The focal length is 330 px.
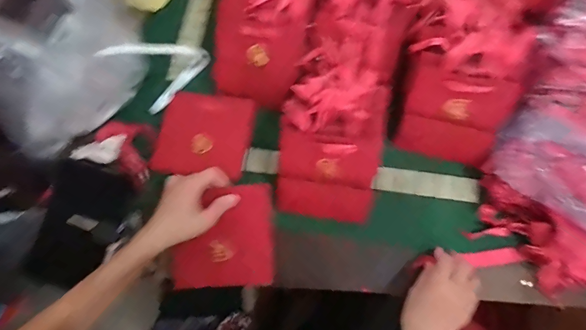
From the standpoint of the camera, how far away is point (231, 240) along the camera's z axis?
0.482 m

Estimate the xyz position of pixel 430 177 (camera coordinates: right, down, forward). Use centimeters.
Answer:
(22.3, 2.1, 54.4)

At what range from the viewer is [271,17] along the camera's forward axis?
0.530 meters

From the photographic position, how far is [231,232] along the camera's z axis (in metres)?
0.483

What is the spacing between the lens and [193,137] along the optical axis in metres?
0.549

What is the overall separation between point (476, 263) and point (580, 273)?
12.8 centimetres

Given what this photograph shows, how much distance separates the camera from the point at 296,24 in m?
0.531

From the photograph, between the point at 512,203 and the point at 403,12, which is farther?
the point at 403,12

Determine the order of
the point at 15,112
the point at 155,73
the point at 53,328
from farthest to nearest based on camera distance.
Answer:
the point at 155,73
the point at 15,112
the point at 53,328

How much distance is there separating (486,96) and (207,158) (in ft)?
1.426

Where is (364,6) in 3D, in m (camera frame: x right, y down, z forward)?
(0.113, -0.251, 0.530)

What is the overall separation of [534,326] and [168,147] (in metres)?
0.913

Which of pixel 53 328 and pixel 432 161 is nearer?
pixel 53 328

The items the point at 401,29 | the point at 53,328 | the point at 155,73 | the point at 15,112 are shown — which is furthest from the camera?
the point at 155,73

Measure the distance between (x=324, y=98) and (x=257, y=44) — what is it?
0.158 meters

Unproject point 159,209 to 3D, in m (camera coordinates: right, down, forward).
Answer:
(-0.175, 0.058, 0.439)

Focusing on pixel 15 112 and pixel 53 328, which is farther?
pixel 15 112

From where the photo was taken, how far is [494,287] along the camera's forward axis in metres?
0.495

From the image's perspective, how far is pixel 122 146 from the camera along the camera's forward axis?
55.7 cm

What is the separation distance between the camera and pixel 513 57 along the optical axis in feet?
1.523

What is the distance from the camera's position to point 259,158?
568 millimetres

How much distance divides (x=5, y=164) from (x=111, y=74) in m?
0.606

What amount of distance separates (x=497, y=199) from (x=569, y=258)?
115 mm
